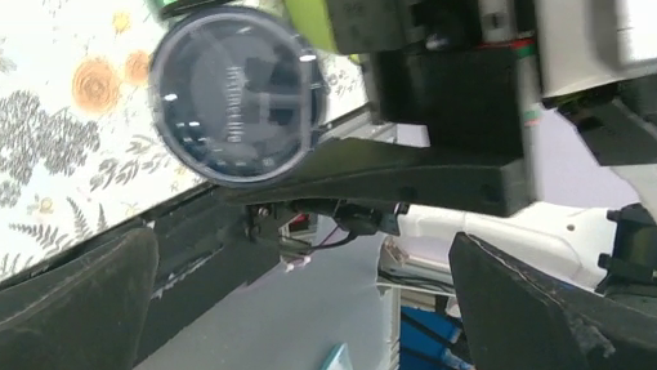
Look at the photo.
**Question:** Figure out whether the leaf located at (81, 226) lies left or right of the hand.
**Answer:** Left, I think.

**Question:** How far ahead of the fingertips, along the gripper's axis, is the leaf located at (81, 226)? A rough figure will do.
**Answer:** Approximately 0.13 m.

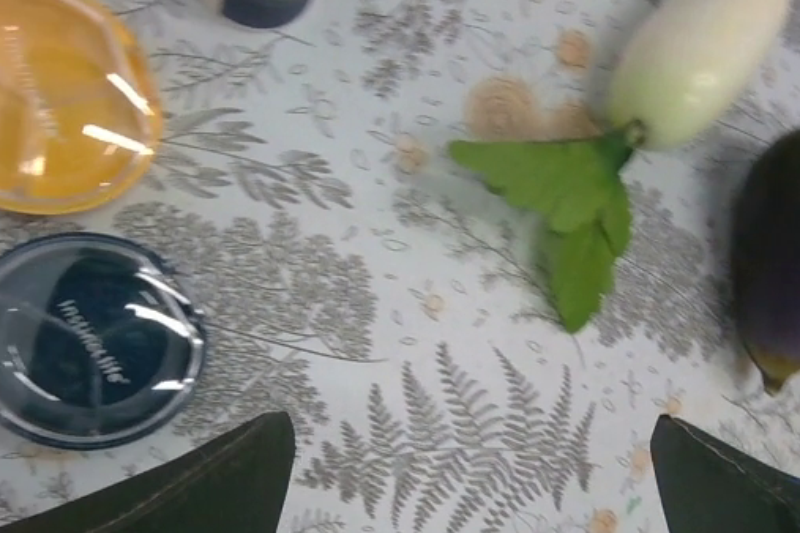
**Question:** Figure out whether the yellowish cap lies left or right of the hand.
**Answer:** Left, I think.

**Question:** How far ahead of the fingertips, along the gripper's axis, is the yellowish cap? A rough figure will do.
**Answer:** Approximately 0.11 m.

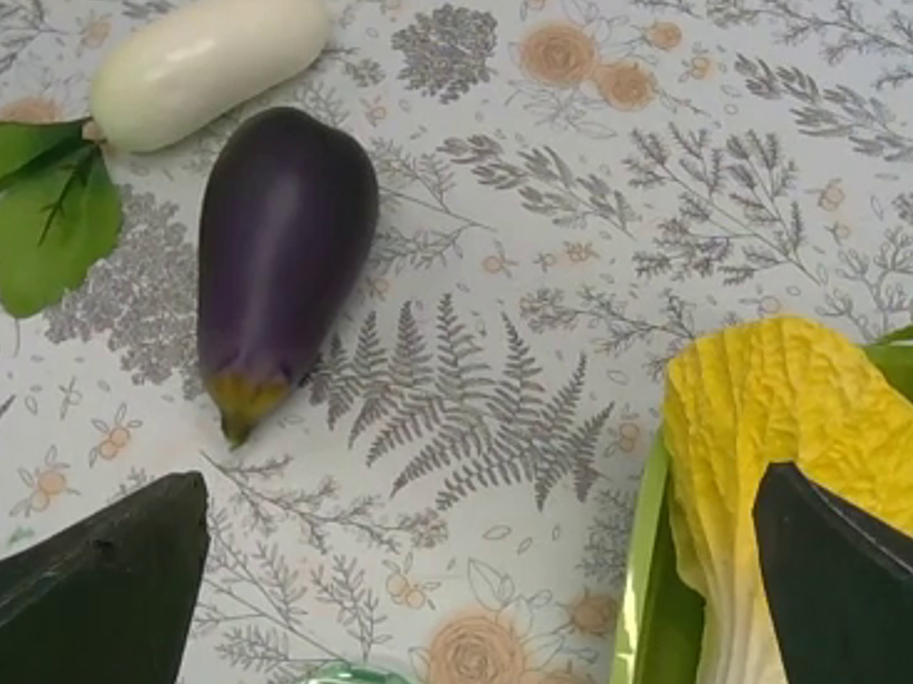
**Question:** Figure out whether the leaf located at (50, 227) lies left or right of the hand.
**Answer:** Left, I think.

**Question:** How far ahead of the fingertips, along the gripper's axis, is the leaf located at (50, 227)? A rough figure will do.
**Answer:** Approximately 0.28 m.

